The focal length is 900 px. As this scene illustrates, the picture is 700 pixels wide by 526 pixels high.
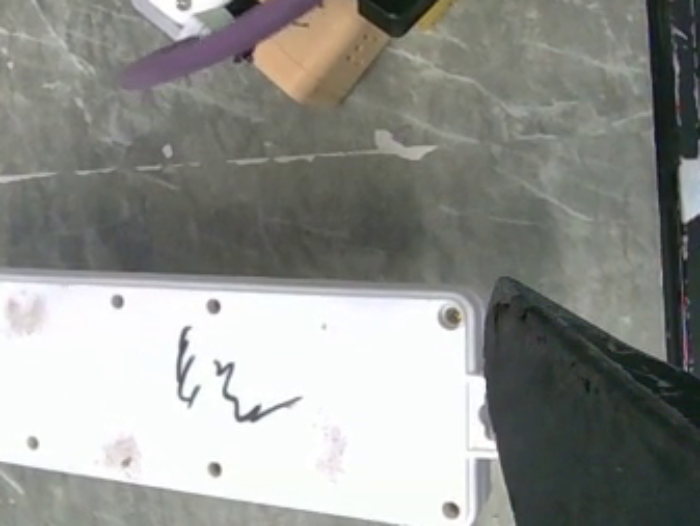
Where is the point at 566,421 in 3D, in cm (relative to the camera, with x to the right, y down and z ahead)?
(2.6, 1.9, 11.4)

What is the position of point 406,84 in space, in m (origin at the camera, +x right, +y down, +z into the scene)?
(0.028, -0.092, 0.462)

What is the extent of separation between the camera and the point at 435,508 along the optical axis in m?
0.30

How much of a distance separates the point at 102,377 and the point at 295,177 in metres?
0.18

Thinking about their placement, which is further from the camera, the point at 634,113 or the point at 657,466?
the point at 634,113

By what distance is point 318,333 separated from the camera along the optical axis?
314 mm

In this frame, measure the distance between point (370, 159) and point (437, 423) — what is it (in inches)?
7.87

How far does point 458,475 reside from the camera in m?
0.30

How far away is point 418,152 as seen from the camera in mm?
463

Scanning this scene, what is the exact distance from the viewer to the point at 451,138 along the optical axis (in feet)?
1.50

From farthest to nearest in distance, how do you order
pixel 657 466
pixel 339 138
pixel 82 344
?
pixel 339 138 → pixel 82 344 → pixel 657 466

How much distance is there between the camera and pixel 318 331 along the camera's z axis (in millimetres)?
314

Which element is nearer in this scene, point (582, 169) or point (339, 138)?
point (582, 169)

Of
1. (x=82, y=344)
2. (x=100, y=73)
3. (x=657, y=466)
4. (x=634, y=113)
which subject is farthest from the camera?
(x=100, y=73)

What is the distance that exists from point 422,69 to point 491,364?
13.00 inches

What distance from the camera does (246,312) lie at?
0.32 m

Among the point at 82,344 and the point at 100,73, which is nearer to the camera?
the point at 82,344

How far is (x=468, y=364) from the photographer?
0.30 metres

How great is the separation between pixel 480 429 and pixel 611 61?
21.8cm

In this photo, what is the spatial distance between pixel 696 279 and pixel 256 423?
226 mm

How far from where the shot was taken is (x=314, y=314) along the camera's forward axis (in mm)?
314

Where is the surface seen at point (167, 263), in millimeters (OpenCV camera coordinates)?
(-105, 0, 506)

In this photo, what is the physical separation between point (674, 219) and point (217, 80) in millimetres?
244
